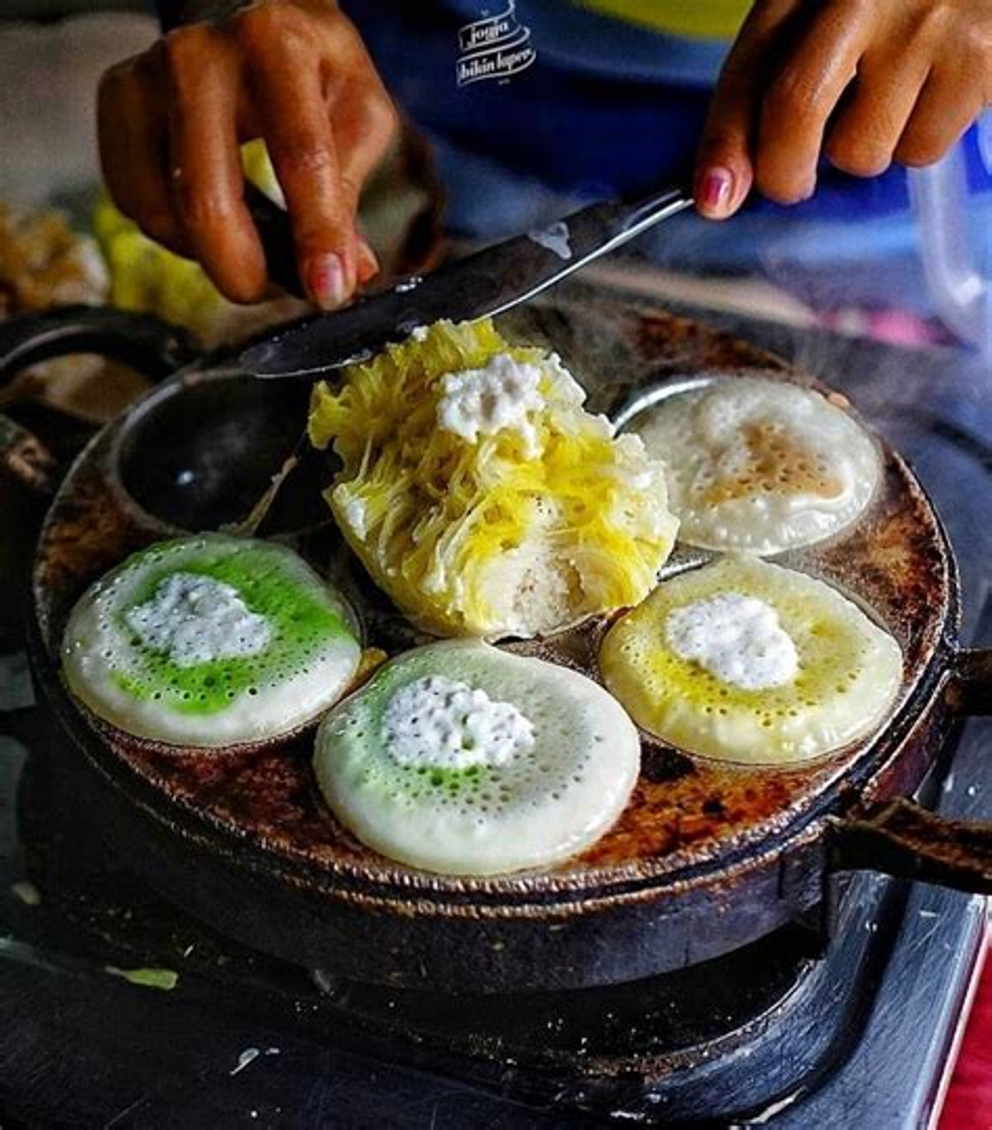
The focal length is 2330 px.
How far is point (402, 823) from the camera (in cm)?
62.7
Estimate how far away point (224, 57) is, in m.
0.795
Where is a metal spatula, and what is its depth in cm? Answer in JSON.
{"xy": [446, 285], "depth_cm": 74.6}
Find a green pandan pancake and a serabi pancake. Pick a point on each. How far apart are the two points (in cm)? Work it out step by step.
Green pandan pancake: pixel (210, 643), depth: about 68.0 cm
Serabi pancake: pixel (478, 758), depth: about 64.2 cm
Gap across the image: about 8.4 cm
Depth gap = 68.0 - 64.2 = 3.8 cm
Distance = sqrt(gap across the image^2 + depth gap^2) = sqrt(8.4^2 + 3.8^2) = 9.2 cm
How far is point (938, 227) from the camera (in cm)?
90.8
